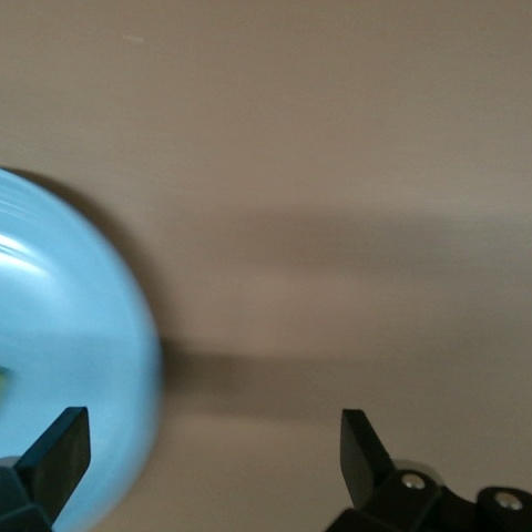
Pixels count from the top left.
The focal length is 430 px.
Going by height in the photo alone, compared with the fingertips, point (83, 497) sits lower.
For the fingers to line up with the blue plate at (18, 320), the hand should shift 103 millimetres left.
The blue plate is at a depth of 217 millimetres.
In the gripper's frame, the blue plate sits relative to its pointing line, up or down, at 32 millimetres up.
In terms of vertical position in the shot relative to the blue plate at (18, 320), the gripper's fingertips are further down.
